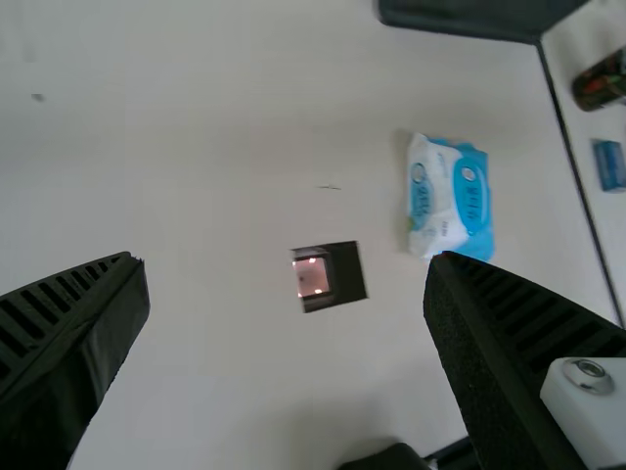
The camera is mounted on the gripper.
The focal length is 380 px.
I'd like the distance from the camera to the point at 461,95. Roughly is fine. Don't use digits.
nineteen inches

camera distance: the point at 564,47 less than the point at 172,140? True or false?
false

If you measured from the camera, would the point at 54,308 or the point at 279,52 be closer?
the point at 54,308

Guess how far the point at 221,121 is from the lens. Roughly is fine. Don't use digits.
fourteen inches

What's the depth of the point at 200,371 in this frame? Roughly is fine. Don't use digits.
twelve inches

